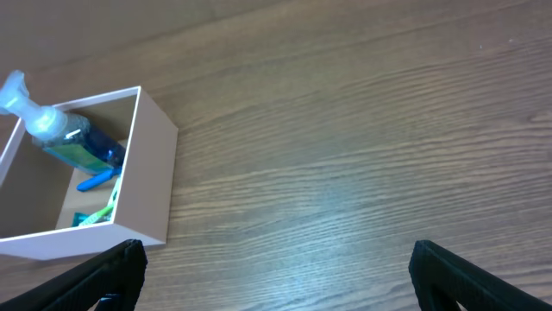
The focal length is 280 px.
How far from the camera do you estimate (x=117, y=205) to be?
0.286 metres

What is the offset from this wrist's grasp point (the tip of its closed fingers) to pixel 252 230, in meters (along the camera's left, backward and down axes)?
(0.026, -0.255, 0.060)

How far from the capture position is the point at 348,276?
30.3 cm

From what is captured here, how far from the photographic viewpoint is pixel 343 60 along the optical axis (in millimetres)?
460

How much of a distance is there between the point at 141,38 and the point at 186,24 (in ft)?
0.345

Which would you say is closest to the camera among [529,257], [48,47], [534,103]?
[529,257]

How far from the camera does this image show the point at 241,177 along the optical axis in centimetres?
38.9

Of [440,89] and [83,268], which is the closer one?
[83,268]

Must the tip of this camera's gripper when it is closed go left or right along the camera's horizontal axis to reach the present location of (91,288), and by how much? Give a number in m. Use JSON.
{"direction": "left", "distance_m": 0.046}

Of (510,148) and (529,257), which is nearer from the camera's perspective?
(529,257)

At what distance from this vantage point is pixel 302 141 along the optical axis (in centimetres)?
39.9

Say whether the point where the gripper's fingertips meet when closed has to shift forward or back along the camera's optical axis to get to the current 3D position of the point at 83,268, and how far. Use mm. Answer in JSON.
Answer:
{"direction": "back", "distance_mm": 24}

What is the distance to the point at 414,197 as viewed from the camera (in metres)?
0.329

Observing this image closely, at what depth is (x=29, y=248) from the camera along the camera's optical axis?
1.070 feet

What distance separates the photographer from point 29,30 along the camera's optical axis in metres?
0.558

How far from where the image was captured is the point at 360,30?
48.5 centimetres

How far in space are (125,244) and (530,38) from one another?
0.565m

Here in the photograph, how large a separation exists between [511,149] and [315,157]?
0.236 metres

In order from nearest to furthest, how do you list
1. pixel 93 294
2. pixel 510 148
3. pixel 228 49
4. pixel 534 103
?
1. pixel 93 294
2. pixel 510 148
3. pixel 534 103
4. pixel 228 49

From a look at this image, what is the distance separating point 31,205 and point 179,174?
7.88 inches

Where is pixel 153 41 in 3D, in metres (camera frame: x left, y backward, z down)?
(0.256, -0.595, -0.240)

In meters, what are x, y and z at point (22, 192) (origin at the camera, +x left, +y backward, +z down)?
(0.336, -0.372, 0.051)

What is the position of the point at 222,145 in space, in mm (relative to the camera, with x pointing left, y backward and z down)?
(78, -423, -13)

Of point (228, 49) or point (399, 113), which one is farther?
point (228, 49)

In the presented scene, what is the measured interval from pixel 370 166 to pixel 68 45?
0.662m

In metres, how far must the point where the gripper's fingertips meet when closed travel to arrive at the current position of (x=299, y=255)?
0.245

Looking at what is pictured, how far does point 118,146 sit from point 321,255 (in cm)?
33.0
